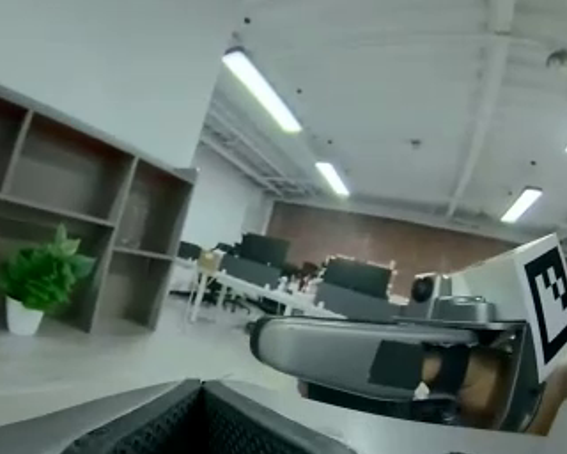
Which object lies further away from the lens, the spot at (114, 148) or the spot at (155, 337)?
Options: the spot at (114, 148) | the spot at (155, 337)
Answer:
the spot at (155, 337)
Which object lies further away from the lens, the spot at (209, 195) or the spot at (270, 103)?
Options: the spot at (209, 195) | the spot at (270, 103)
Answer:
the spot at (209, 195)
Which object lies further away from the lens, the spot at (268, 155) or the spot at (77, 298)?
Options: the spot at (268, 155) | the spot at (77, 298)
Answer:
the spot at (268, 155)
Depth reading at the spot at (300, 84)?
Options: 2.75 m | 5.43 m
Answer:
2.75 m
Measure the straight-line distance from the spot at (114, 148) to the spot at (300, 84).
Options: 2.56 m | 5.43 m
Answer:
2.56 m
